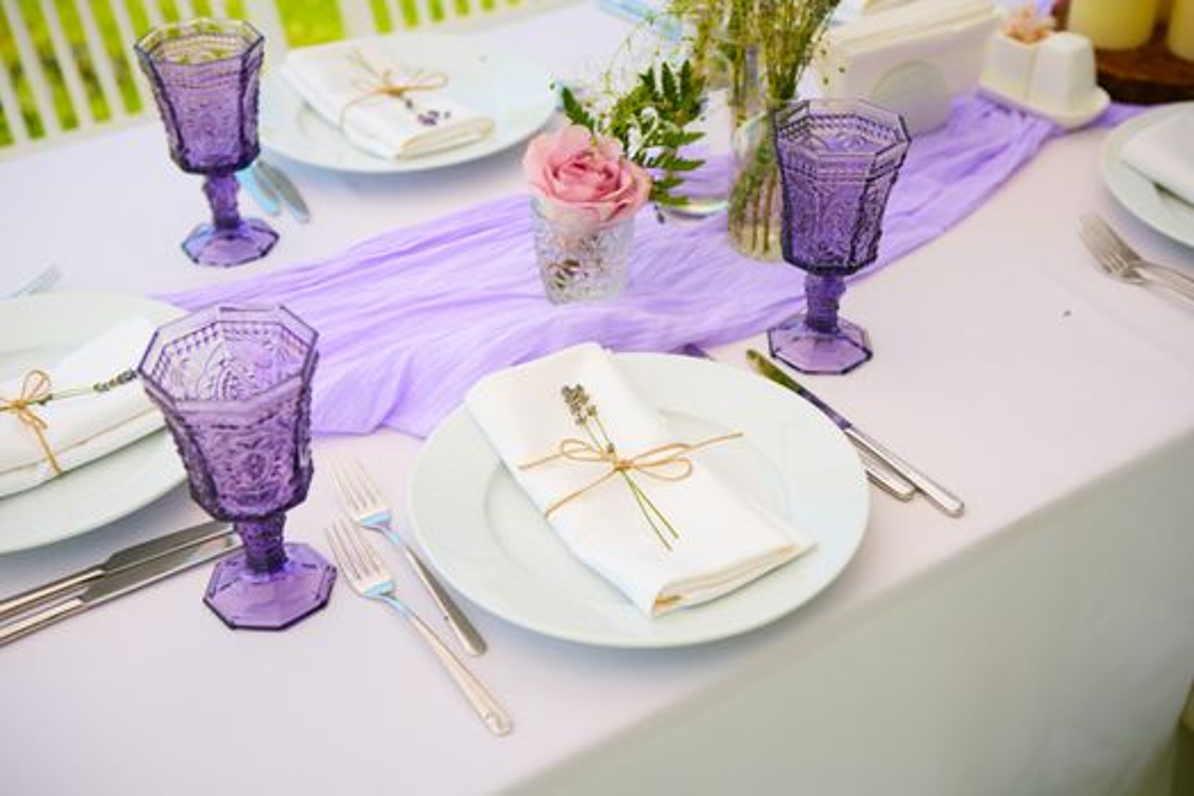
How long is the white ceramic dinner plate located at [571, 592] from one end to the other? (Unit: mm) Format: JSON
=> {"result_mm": 249}
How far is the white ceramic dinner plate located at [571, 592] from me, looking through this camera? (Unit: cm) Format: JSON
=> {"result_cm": 106.1}
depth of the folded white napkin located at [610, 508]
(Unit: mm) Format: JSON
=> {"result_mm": 1113}
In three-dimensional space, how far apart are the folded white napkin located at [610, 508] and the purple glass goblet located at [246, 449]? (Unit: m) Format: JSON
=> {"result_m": 0.208}
